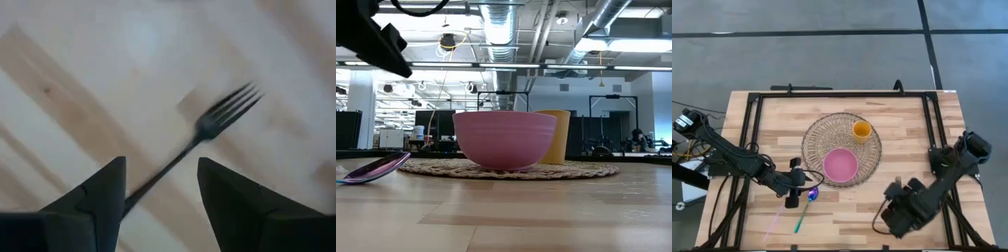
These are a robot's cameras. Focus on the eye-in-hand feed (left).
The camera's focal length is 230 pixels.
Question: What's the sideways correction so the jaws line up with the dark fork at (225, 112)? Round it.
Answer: 7 centimeters to the right

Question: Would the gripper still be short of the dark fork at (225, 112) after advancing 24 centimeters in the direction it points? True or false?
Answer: false

